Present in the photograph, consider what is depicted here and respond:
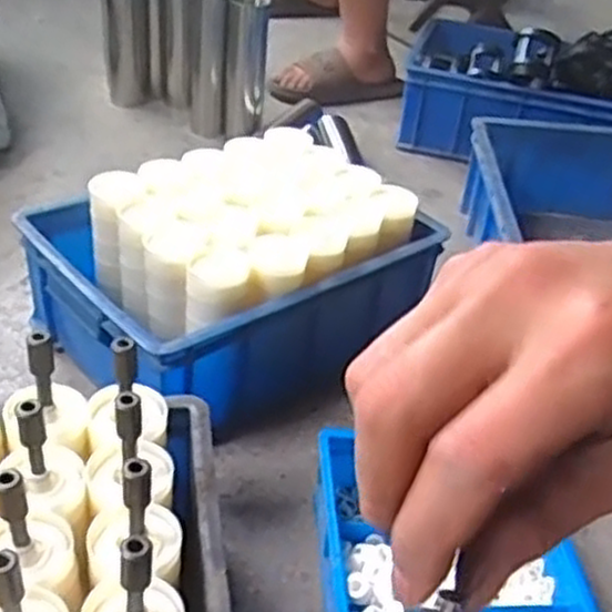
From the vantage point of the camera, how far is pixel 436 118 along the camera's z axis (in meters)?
1.479

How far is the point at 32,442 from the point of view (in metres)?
0.551

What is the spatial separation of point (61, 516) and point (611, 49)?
1.260 meters

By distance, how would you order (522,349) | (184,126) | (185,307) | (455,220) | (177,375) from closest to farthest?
(522,349), (177,375), (185,307), (455,220), (184,126)

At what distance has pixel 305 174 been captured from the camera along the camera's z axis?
979 mm

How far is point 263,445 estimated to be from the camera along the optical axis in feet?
2.872

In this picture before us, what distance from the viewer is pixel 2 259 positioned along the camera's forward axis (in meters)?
1.098

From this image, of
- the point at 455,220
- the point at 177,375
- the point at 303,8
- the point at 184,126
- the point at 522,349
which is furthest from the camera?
the point at 303,8

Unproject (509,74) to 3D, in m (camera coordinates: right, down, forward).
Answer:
(0.330, -0.374, 1.400)

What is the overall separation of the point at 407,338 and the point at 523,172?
1.147 meters

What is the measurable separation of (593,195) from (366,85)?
21.44 inches

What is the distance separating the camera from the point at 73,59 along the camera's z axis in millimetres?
1760

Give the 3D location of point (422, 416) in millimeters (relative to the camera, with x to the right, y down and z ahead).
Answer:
(29, 28, 210)

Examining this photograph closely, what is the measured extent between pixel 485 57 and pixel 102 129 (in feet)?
2.158

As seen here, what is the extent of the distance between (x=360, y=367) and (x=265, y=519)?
580 millimetres

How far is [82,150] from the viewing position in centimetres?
138.4

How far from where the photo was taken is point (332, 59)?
5.407 feet

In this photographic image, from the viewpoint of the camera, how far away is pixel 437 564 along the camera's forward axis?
0.207 metres

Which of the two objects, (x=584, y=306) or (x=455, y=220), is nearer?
(x=584, y=306)

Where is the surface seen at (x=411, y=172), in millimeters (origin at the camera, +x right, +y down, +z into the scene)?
(182, -229, 1475)

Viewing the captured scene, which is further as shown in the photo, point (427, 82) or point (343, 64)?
point (343, 64)

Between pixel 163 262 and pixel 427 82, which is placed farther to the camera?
pixel 427 82

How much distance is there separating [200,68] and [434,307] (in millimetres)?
1318
